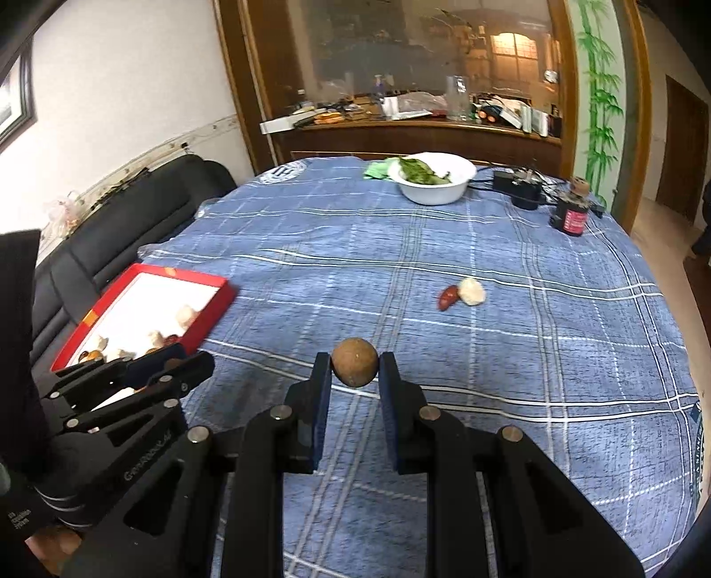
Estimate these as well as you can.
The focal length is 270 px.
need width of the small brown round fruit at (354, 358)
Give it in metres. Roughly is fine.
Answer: 0.02 m
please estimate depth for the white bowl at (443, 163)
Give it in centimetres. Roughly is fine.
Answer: 44 cm
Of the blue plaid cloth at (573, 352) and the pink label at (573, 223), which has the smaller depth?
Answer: the blue plaid cloth
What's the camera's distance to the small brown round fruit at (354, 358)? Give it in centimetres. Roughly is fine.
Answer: 11 cm
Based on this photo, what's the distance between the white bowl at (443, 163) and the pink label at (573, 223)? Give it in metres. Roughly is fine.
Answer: 0.25 m
